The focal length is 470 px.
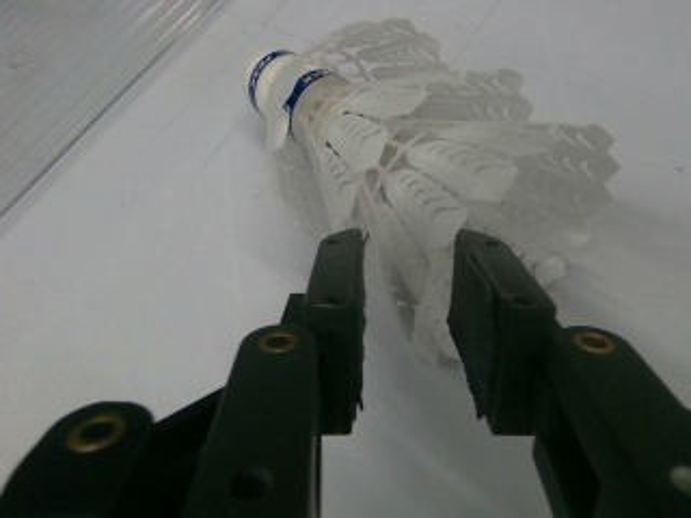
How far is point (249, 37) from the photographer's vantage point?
0.210 m

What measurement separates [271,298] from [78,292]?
7.6 cm

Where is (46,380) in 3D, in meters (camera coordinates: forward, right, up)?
(0.161, -0.100, -0.041)

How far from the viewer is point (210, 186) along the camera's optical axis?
17.9cm

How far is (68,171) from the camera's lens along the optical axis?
0.665ft

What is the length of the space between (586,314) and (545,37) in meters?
0.107

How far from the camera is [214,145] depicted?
0.187 meters

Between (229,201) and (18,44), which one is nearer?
(229,201)

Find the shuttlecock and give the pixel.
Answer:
(422, 162)

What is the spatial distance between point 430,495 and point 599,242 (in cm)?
8.3

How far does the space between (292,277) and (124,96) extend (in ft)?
0.423

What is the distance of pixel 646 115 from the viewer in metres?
0.145

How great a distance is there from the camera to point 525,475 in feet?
0.373

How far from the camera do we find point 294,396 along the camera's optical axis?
0.205ft

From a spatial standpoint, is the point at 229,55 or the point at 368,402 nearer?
the point at 368,402

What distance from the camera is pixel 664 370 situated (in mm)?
114

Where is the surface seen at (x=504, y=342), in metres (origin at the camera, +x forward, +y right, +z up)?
(0.074, 0.026, -0.013)

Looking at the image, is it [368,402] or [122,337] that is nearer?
[368,402]
